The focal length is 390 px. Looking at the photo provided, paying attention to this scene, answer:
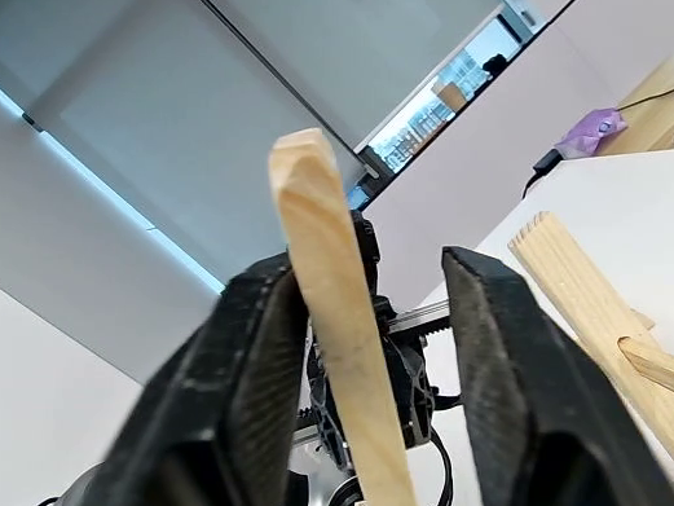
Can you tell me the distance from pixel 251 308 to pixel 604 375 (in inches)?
2.30

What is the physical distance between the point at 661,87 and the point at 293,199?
1164mm

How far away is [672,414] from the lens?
9.63 inches

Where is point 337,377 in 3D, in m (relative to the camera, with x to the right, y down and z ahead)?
(0.000, 0.029, 0.092)

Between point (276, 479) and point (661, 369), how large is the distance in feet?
0.818

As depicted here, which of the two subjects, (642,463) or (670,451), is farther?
(670,451)

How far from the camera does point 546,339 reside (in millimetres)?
60

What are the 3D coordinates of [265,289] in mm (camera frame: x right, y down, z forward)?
(-13, 7, 75)

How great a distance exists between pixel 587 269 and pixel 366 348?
23.9 centimetres

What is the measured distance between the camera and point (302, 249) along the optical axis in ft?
0.267

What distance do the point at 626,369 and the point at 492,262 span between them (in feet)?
0.801

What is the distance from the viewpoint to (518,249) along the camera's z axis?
26.3 cm

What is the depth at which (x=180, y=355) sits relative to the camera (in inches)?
2.53

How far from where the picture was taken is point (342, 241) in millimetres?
81

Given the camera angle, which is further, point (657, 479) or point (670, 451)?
point (670, 451)

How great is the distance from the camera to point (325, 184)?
3.09 inches

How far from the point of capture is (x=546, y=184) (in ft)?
3.102

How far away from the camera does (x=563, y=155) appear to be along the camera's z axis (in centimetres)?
97.9

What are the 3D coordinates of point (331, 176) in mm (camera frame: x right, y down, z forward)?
(-1, -15, 78)
